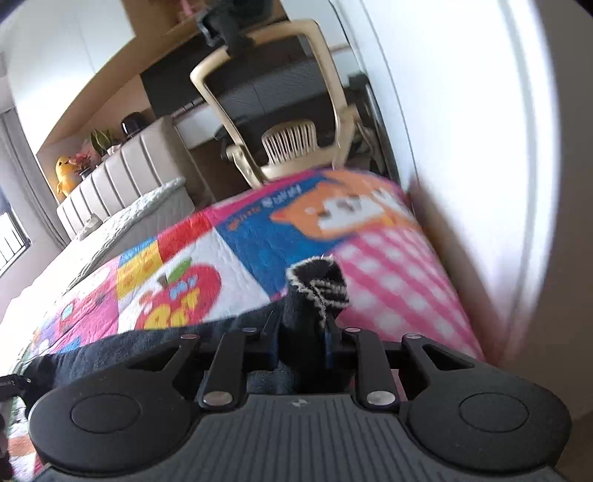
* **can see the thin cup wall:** No
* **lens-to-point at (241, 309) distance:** 23.5 cm
